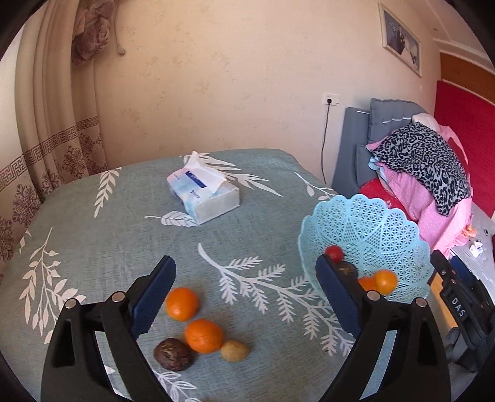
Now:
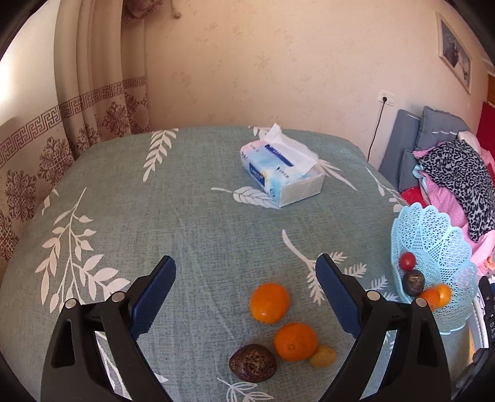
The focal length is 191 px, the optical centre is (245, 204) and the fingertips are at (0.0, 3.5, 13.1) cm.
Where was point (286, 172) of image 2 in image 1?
[198, 193]
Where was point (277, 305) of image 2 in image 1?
[182, 304]
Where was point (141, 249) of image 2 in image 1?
[93, 271]
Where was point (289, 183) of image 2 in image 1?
[200, 203]
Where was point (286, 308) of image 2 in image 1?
[196, 308]
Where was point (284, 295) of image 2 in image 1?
[193, 297]
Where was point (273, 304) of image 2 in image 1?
[179, 303]
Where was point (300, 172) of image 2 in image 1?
[210, 191]
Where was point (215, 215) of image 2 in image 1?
[145, 238]
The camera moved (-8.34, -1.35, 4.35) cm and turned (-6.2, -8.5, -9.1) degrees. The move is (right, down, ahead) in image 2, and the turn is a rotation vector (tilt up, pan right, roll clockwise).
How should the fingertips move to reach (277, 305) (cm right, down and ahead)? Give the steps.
In image 1: (182, 304)
Lens distortion: too large to triangulate
Depth ≈ 15.4 cm
Right of the camera ≈ 2.9 cm
Down from the camera ≈ 9.1 cm
Offset = (right, down, depth) − fingertips = (2.9, 9.1, 15.4) − (0.0, 3.5, 13.1) = (2.9, 5.6, 2.3) cm
If I closed now, would that point be between the fingertips? no
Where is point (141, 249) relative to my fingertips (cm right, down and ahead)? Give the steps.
In image 1: (93, 271)
Lens distortion: too large to triangulate
Depth ≈ 21.1 cm
Right of the camera ≈ -13.1 cm
Down from the camera ≈ 5.6 cm
Offset = (right, down, depth) − fingertips = (-13.1, 5.6, 21.1) − (0.0, 3.5, 13.1) = (-13.1, 2.1, 8.0) cm
If I closed now, would that point be between the fingertips? no
